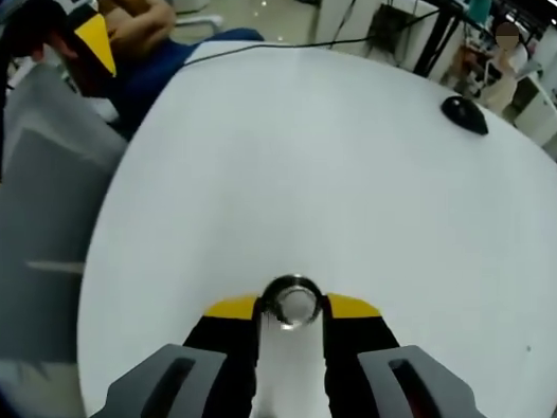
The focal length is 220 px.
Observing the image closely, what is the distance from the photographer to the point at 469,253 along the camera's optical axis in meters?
0.177

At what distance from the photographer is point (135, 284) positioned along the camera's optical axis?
0.159m

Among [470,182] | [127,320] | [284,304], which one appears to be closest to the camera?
[284,304]

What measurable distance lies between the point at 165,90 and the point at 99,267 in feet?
0.791

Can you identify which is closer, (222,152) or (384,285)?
(384,285)

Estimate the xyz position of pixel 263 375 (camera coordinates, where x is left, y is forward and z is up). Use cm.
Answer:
(1.3, 13.8, -12.8)

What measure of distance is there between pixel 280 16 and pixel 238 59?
2.786 meters

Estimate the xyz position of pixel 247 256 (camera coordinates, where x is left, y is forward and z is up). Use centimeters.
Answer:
(2.5, 17.5, -3.8)

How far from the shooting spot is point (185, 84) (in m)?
0.257

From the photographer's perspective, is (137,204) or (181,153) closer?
(137,204)

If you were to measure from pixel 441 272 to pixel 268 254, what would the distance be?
0.168 meters

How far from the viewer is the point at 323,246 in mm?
180

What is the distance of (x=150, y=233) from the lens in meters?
0.178

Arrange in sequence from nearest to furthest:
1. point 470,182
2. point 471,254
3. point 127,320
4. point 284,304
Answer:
1. point 284,304
2. point 127,320
3. point 471,254
4. point 470,182

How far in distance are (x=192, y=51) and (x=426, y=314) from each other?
2.526 feet

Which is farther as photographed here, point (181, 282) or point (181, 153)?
point (181, 153)

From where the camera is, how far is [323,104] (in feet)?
0.805

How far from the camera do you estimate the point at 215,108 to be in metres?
0.237

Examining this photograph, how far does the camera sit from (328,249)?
0.179 meters

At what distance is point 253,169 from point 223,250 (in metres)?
0.079

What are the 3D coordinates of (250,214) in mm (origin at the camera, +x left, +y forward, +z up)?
(24, 189, -5)

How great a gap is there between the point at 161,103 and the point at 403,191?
310 millimetres

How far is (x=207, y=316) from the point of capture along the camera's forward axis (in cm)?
8.1
